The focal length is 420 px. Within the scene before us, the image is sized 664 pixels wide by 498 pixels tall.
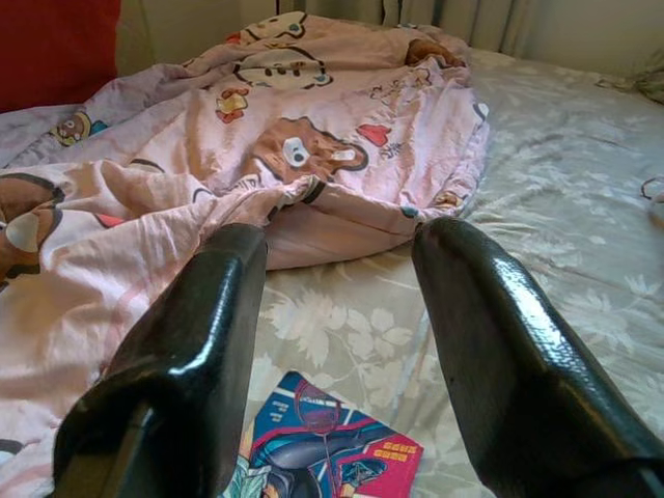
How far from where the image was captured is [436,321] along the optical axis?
9.3cm

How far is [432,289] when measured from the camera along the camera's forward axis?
0.304ft

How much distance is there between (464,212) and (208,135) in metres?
0.44

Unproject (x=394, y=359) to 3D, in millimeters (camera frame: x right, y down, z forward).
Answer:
(68, 122, 449)

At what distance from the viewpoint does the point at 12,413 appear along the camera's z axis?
0.35 metres

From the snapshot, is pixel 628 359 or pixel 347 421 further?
pixel 628 359

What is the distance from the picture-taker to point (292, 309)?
0.48 metres

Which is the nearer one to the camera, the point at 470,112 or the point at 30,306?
the point at 30,306

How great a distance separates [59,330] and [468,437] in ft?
1.42

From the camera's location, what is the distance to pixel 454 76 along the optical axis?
36.41 inches

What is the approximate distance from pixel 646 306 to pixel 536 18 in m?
0.98

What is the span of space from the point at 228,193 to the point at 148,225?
123 millimetres

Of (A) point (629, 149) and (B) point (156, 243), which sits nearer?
(B) point (156, 243)

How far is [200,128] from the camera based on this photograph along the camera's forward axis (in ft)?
2.33

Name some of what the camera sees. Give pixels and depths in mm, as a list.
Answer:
- book (332, 457): 364 mm

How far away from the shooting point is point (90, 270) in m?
0.43

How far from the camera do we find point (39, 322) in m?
0.41

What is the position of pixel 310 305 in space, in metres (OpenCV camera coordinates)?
(-0.024, 0.070, 0.491)
